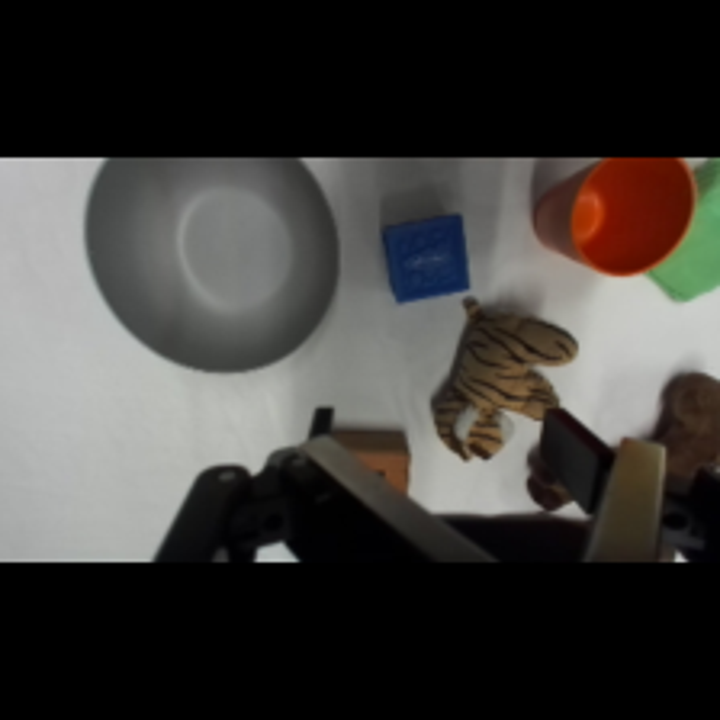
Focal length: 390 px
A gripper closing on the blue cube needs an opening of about 5 cm.
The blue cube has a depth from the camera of 29 cm.
